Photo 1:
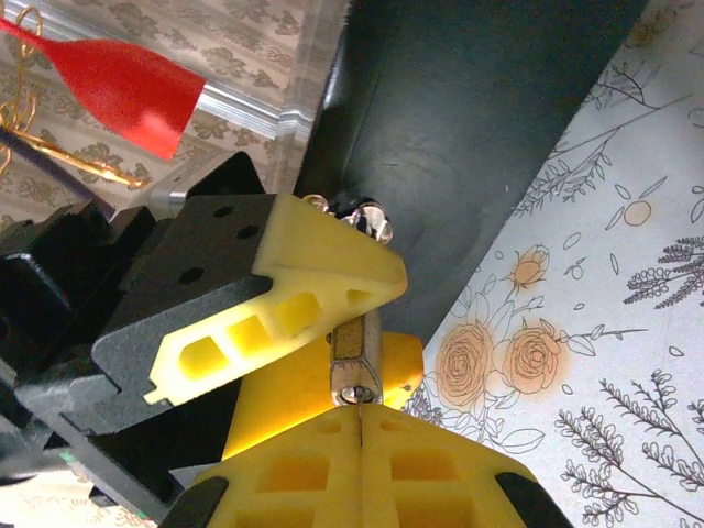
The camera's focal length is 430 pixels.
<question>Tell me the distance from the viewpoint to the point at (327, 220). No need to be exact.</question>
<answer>~11 cm</answer>
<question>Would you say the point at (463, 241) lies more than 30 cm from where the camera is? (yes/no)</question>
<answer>no</answer>
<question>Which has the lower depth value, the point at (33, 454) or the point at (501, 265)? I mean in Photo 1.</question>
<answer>the point at (33, 454)</answer>
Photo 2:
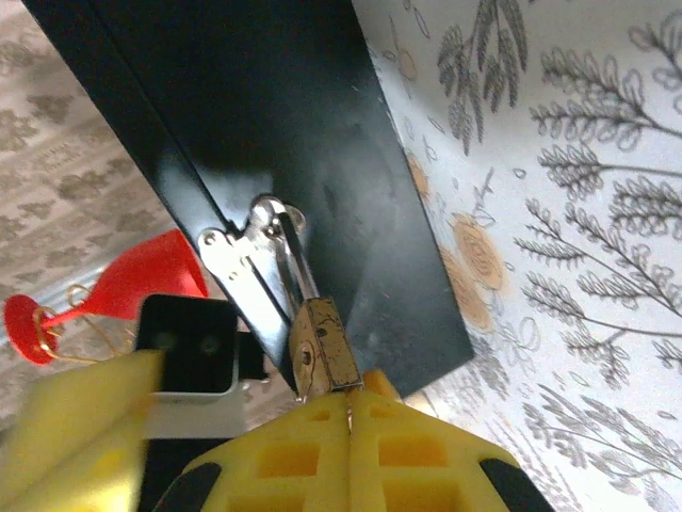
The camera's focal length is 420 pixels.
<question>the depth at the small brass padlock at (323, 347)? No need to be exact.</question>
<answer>~10 cm</answer>
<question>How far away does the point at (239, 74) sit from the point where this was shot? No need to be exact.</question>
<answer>~13 cm</answer>
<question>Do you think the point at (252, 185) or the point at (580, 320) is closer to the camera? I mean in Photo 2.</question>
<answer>the point at (580, 320)</answer>
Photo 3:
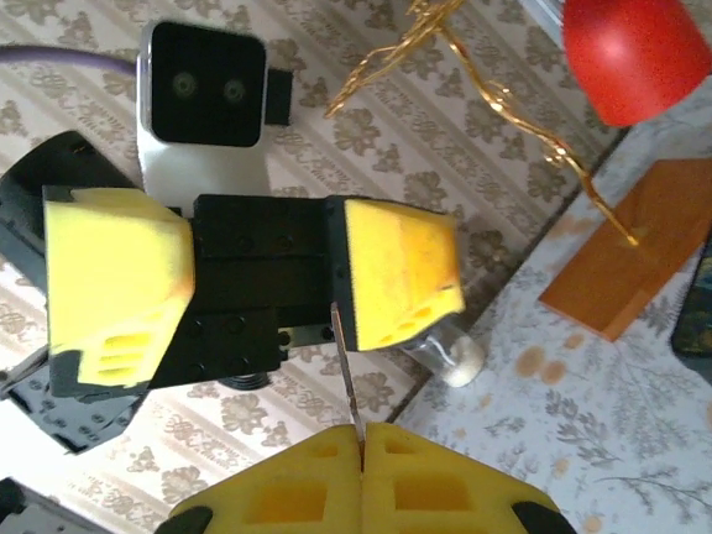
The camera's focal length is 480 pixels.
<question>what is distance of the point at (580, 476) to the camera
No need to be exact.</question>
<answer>~39 cm</answer>
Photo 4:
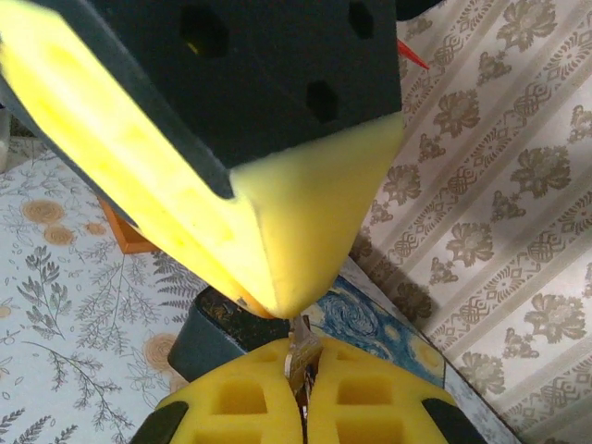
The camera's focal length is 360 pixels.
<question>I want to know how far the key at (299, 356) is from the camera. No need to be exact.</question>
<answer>~8 cm</answer>
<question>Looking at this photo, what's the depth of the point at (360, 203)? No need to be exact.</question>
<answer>~6 cm</answer>
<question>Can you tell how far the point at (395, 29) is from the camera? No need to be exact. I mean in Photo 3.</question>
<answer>~67 cm</answer>
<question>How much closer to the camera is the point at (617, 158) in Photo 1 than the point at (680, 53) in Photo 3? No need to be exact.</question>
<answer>17 cm</answer>
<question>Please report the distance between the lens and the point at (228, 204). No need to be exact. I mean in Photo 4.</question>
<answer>~5 cm</answer>
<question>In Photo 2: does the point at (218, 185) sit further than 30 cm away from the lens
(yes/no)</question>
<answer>no</answer>
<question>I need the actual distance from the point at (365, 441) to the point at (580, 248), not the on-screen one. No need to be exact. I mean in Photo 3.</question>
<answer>~58 cm</answer>
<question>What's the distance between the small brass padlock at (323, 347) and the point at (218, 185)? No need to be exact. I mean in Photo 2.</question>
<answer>~7 cm</answer>
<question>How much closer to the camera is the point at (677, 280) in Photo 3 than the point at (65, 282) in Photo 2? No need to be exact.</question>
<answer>34 cm</answer>
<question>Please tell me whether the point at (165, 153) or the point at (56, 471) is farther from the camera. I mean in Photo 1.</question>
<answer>the point at (165, 153)</answer>
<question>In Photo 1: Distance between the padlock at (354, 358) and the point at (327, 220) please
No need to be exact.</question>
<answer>~4 cm</answer>
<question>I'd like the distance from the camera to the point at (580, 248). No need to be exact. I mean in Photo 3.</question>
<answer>~59 cm</answer>
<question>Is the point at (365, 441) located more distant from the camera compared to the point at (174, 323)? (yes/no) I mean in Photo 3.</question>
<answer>no</answer>
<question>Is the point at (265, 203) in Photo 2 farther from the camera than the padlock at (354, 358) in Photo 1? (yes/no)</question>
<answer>yes</answer>
